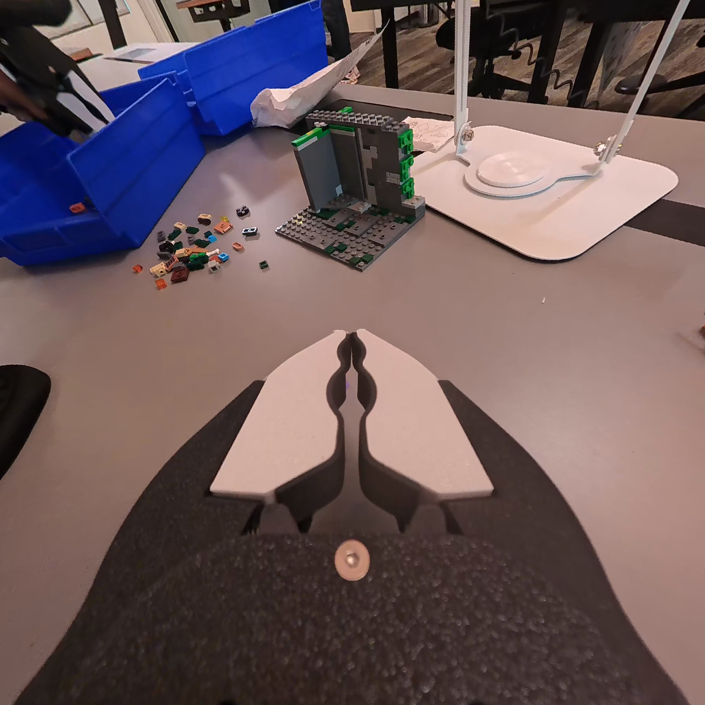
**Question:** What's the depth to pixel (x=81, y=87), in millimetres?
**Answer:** Around 395 millimetres

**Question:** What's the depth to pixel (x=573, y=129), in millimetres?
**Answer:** Around 332 millimetres

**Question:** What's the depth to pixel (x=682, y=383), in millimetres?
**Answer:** Around 161 millimetres

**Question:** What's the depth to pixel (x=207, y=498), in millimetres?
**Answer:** Around 63 millimetres

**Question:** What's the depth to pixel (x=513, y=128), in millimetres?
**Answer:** Around 358 millimetres

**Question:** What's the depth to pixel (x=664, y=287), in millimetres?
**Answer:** Around 197 millimetres

